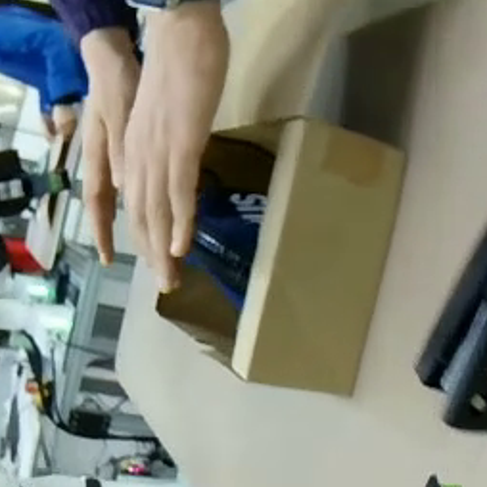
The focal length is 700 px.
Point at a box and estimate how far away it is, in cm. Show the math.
Location: (332, 179)
Opposite edges: (247, 378), (313, 120)
Size in pixels = √((313 − 247)² + (378 − 120)²) = 266 px
Physical size ≈ 17.8 cm
Depth = focal length × physical size ÷ size in pixels = 700 × 17.8 ÷ 266 = 46.8 cm
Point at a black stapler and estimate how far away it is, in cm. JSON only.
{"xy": [478, 342], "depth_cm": 34.6}
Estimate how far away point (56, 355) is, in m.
2.364
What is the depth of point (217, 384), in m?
0.742
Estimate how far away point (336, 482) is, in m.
0.491
